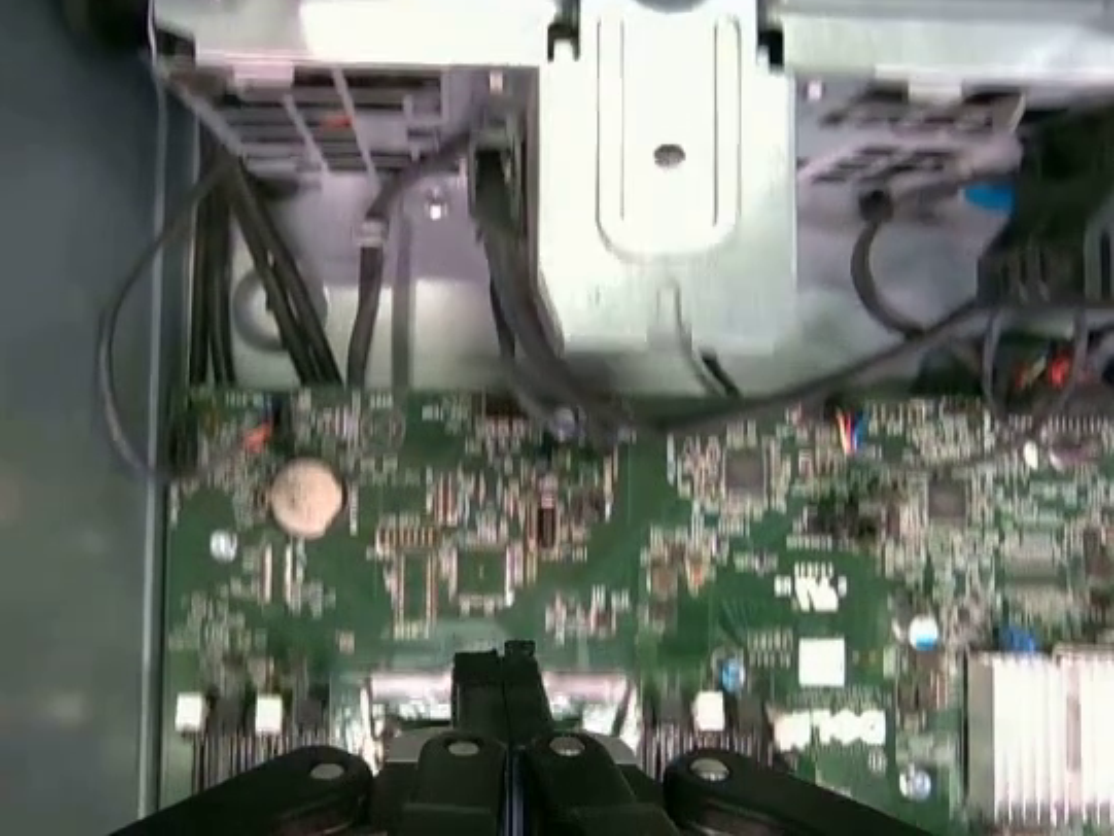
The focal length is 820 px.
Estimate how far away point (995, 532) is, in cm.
23.0
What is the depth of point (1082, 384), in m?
0.23
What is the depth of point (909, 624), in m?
0.23
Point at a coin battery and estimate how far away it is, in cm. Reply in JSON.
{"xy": [305, 499], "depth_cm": 22.4}
